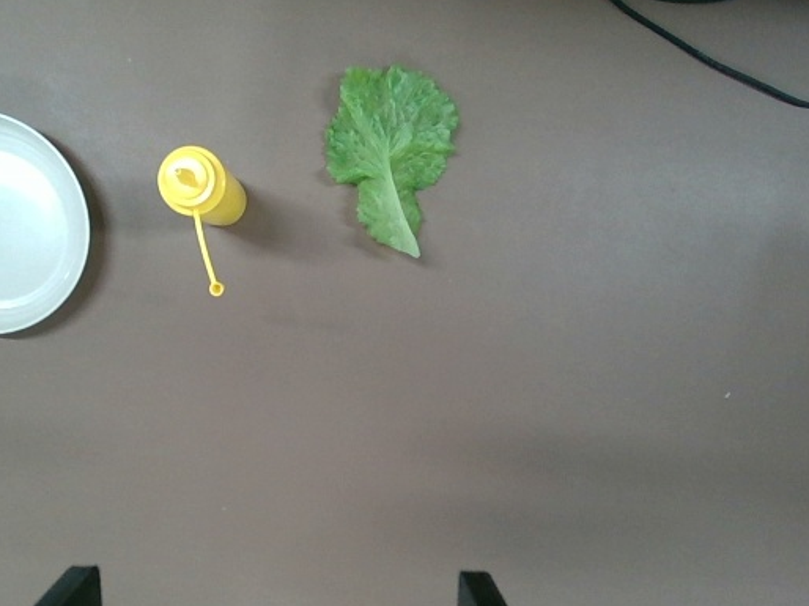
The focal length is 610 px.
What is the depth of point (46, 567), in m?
0.63
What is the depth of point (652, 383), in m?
0.59
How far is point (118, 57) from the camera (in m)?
0.55
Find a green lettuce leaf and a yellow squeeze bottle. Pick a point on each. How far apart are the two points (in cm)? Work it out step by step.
Green lettuce leaf: at (389, 147), depth ≈ 54.0 cm
Yellow squeeze bottle: at (197, 186), depth ≈ 41.9 cm
Difference in the image plane ≈ 16.1 cm
Depth difference = 54.0 - 41.9 = 12.1 cm
Total distance = sqrt(difference in the image plane^2 + depth difference^2) = sqrt(16.1^2 + 12.1^2) = 20.1 cm
